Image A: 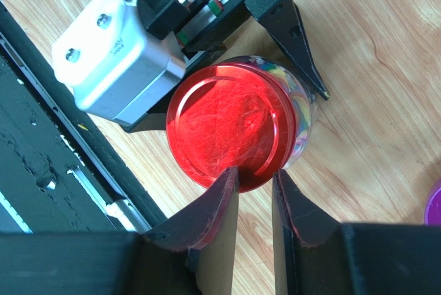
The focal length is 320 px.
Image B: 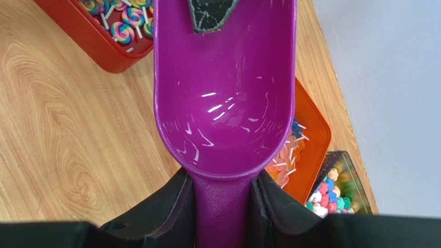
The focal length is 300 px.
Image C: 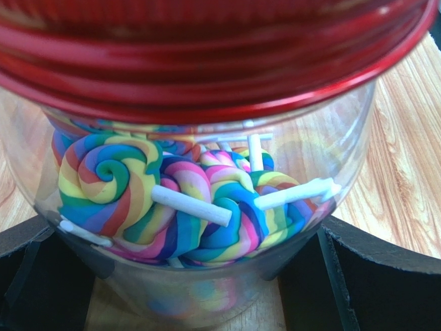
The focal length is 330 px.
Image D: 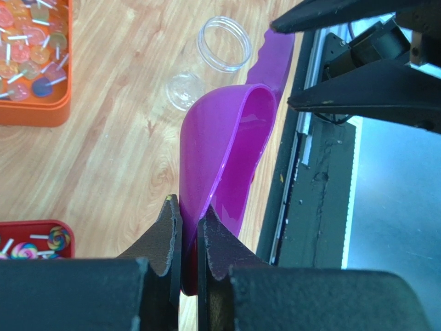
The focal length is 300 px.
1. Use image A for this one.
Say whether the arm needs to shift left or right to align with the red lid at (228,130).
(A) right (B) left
B
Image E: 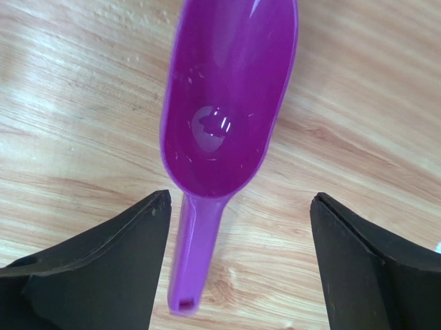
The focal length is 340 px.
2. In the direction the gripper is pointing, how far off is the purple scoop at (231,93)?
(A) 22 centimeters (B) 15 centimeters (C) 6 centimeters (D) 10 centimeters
C
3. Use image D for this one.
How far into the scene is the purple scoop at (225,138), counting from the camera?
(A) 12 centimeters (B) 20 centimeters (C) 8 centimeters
A
